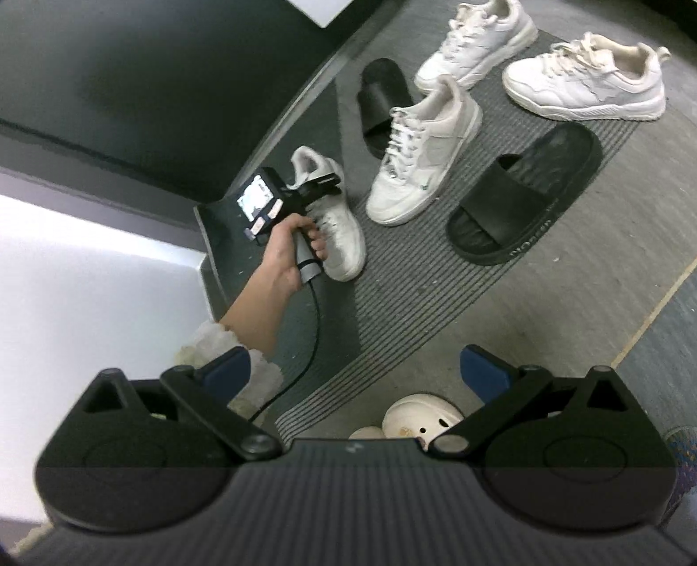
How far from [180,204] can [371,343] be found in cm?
67.3

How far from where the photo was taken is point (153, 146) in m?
0.746

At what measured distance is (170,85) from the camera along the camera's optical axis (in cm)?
64.9

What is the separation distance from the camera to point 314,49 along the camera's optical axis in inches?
29.74

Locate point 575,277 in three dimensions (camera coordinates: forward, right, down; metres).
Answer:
(0.374, 0.311, -0.005)

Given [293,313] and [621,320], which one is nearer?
[621,320]

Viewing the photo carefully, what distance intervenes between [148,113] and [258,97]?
1.040 feet

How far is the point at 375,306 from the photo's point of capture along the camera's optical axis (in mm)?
574

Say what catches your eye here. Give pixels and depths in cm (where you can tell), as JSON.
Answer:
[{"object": "frilled white cuff", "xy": [222, 339]}, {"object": "grey ribbed mat", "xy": [394, 306], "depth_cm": 55.0}, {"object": "small slide", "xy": [379, 102], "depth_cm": 57.1}, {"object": "cream perforated clog", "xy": [421, 423], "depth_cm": 41.6}, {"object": "large slide", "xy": [522, 196], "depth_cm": 38.0}, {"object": "dark green mat", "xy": [217, 244], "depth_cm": 86.0}]

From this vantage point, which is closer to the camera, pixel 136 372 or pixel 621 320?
pixel 621 320

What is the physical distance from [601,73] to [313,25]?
0.742 meters

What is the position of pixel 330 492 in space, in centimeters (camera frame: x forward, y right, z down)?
(4.5, -0.3, 3.4)

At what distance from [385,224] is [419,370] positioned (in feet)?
0.831

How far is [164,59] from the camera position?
58.9 centimetres

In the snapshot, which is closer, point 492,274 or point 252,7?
point 492,274

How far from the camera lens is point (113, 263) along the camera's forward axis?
670 mm

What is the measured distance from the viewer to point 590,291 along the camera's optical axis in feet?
1.174

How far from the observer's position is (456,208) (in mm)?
482
